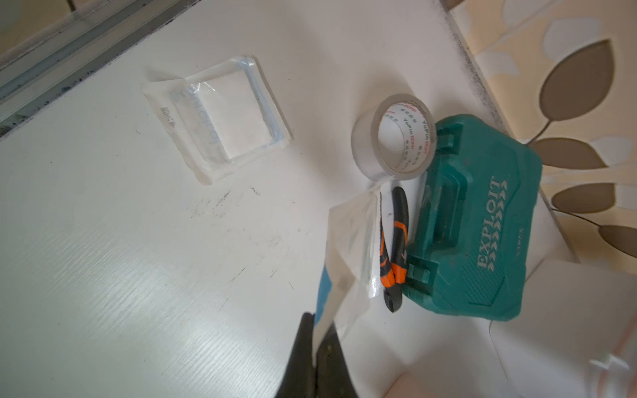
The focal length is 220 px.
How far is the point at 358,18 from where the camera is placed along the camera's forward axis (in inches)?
11.40

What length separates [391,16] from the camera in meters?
0.308

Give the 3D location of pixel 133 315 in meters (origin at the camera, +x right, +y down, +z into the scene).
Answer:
(-0.176, 0.105, 0.211)

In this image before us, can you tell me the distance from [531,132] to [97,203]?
2.086 ft

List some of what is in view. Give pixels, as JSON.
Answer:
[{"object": "clear plastic gauze packet", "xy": [348, 248]}]

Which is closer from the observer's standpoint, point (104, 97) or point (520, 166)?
point (104, 97)

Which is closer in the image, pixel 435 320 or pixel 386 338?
pixel 386 338

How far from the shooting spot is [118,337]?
20.7 cm

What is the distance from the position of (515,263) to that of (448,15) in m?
0.369

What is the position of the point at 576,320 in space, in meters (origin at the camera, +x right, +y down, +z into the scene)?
(0.379, 0.167, 0.323)

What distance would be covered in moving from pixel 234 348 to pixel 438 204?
11.55 inches

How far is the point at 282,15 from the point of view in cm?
25.6

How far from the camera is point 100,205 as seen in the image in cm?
20.2

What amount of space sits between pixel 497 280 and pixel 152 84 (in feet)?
1.547

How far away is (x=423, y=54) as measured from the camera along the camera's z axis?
1.074 ft

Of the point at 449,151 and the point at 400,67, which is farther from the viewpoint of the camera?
the point at 400,67

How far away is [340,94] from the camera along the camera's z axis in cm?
28.2

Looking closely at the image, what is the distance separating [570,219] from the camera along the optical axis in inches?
18.32
